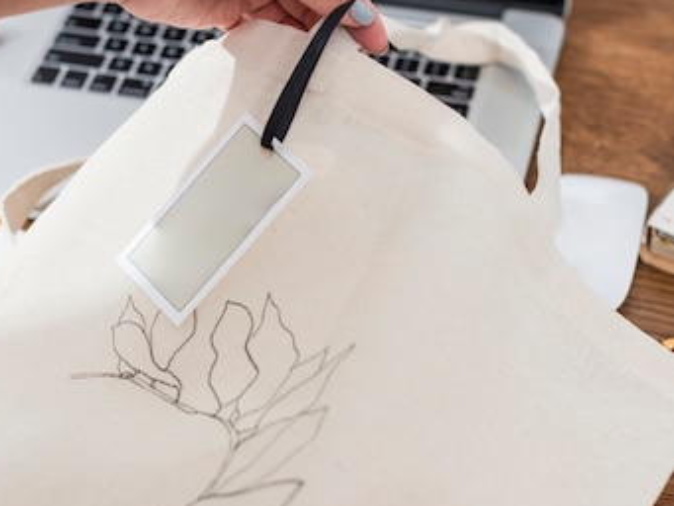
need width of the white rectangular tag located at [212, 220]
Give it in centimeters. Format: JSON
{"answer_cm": 4.3}
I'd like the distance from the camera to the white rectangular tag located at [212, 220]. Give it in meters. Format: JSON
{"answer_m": 1.031}
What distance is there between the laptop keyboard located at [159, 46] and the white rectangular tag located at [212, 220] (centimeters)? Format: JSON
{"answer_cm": 31.4}
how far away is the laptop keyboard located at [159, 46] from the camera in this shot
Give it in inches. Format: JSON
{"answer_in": 52.1}
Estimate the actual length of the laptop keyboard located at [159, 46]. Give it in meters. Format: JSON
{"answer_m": 0.257}
